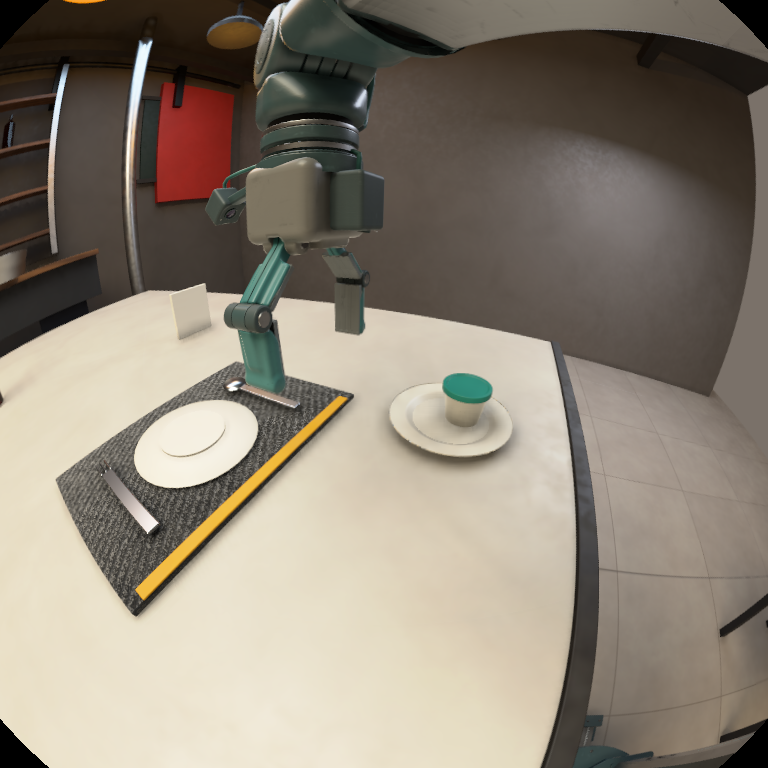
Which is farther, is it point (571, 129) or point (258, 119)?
point (571, 129)

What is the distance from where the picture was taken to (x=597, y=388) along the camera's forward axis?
2.12m

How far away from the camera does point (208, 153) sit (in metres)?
2.58

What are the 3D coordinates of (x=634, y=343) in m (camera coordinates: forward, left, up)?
(2.308, -2.471, 0.400)

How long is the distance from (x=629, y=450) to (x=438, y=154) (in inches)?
114.79

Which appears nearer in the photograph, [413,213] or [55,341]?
[55,341]

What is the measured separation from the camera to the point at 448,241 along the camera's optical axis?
2.71 meters

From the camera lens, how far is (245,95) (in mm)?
2578

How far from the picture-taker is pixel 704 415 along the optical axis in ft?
5.69

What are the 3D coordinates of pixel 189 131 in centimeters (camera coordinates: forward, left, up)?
(219.7, 227.2, 294.9)

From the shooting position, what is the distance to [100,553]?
0.603 feet

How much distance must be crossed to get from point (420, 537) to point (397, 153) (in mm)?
3282

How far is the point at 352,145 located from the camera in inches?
5.76

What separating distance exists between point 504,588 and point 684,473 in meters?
2.06

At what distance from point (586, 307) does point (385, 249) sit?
2.11 meters

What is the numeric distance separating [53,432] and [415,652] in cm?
67.3

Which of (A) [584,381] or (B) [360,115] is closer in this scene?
(B) [360,115]

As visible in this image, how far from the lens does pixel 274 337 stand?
0.525 feet

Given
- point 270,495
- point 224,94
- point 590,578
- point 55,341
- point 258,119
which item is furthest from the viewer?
point 224,94

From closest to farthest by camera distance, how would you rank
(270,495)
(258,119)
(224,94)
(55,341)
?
(258,119), (270,495), (55,341), (224,94)

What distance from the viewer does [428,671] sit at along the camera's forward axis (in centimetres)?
15.4

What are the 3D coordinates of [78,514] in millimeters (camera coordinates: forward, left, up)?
(212, 366, -156)

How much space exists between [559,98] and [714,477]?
3284 mm
